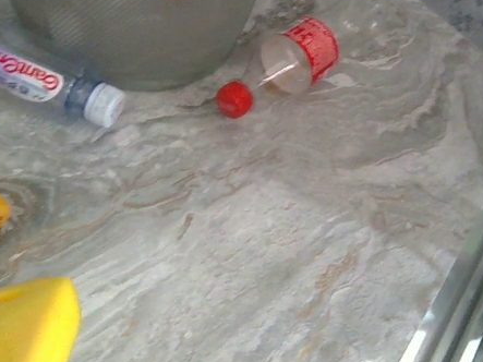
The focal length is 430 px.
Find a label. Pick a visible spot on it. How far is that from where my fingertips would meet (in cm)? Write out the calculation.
Where the fingertips would meet: pixel (290, 302), depth ≈ 9.3 cm
Label: pixel (31, 81), depth ≈ 30.2 cm
Forward = object depth − fingertip depth = 30.2 − 9.3 = 20.9 cm
Right of the fingertips ≈ -18.1 cm
Down from the fingertips ≈ -7.8 cm
Total distance = √(forward² + right² + down²) = √(20.9² + (-18.1)² + (-7.8)²) = 28.7 cm
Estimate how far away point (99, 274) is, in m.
0.298
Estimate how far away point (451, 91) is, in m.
0.527
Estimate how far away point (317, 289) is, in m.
0.344
